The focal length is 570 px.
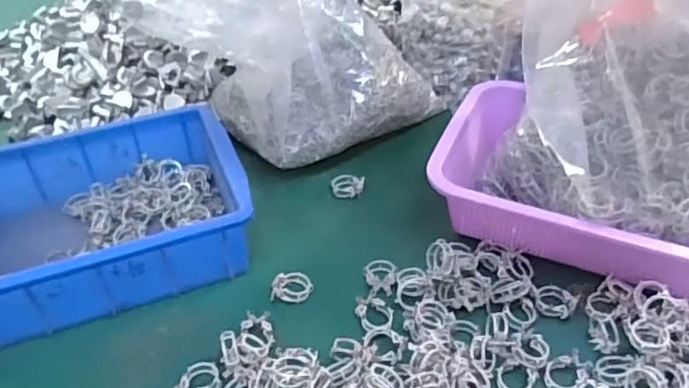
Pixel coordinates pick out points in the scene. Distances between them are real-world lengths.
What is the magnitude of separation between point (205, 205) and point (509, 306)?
0.276 m

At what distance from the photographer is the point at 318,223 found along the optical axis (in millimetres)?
532

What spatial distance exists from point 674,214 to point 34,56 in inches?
27.76

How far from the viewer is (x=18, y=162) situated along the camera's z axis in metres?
0.512

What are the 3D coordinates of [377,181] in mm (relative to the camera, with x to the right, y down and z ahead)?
(33, -13, 566)

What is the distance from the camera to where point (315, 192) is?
0.565 m

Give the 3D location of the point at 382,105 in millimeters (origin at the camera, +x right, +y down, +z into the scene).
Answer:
(38, -90, 575)

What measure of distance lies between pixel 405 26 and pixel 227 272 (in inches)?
14.89

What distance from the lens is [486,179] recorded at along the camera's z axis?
53.9 centimetres

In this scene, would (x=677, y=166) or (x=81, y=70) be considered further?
(x=81, y=70)

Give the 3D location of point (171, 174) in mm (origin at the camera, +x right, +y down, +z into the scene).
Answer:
(-164, -19, 545)

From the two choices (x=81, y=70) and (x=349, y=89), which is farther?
(x=81, y=70)

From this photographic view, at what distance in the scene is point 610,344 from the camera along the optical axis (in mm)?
412

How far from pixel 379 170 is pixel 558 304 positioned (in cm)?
21.9

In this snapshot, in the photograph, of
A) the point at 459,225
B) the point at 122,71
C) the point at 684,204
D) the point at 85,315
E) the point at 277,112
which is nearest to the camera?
the point at 684,204

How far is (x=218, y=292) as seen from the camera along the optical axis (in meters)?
0.474

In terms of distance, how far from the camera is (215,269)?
467 millimetres

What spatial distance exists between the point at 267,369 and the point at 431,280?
0.477ft

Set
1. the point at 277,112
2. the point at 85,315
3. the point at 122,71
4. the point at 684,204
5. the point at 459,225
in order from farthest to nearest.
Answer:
the point at 122,71 > the point at 277,112 > the point at 459,225 > the point at 85,315 > the point at 684,204

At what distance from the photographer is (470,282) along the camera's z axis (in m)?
0.448

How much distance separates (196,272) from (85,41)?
0.366 meters

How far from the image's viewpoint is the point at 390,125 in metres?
0.606

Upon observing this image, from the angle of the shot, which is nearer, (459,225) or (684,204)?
(684,204)
